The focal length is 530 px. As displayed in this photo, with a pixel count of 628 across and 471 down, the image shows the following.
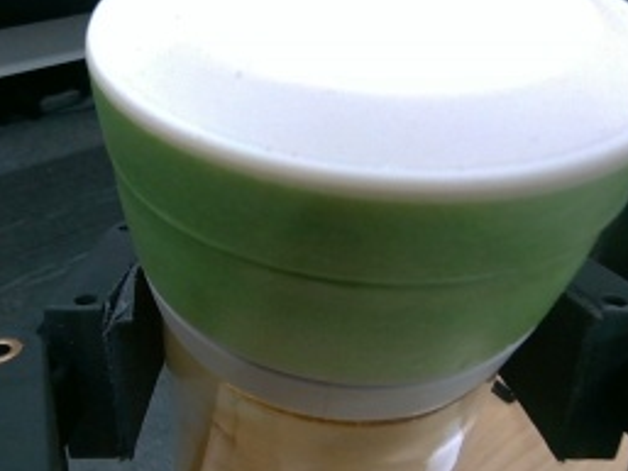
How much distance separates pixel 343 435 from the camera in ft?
0.248

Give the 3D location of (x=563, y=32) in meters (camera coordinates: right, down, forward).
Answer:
(0.031, -0.026, 0.070)

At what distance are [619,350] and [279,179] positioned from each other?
2.39 inches

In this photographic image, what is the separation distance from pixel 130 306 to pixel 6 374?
20mm

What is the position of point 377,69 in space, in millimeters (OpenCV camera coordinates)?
(7, -19, 61)

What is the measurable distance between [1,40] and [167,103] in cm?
200.7

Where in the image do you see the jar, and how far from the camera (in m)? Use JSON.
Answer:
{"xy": [372, 198], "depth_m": 0.050}

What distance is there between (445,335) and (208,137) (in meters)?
0.036

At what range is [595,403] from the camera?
8.2 centimetres

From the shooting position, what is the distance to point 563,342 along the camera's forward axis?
3.26 inches

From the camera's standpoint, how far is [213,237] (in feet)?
0.188

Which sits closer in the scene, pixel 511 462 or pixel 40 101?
pixel 511 462

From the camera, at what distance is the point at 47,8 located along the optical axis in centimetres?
178.6

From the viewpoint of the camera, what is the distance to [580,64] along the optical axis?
65 mm

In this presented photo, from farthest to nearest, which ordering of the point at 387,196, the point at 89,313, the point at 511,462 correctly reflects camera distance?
1. the point at 511,462
2. the point at 89,313
3. the point at 387,196

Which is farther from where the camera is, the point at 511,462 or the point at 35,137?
the point at 35,137

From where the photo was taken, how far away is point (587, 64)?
0.065 meters

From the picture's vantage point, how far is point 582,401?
82mm
